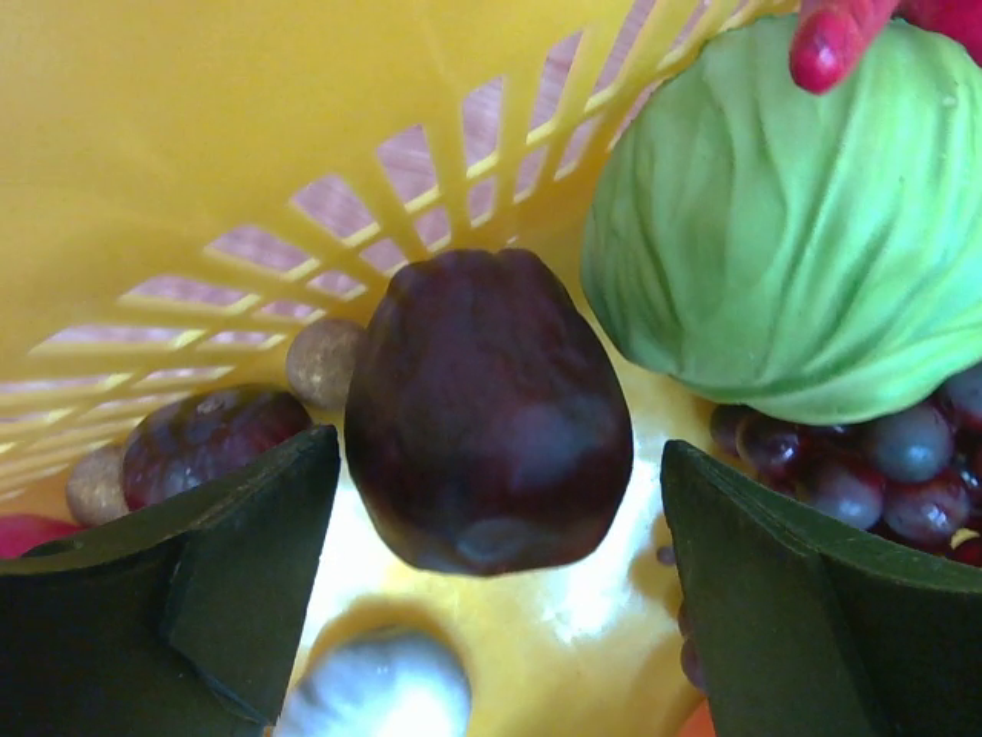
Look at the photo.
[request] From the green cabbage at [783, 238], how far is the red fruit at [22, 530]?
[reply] 195 millimetres
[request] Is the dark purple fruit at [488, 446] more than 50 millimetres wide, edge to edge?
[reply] yes
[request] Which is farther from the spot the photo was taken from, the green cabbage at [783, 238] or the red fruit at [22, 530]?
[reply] the red fruit
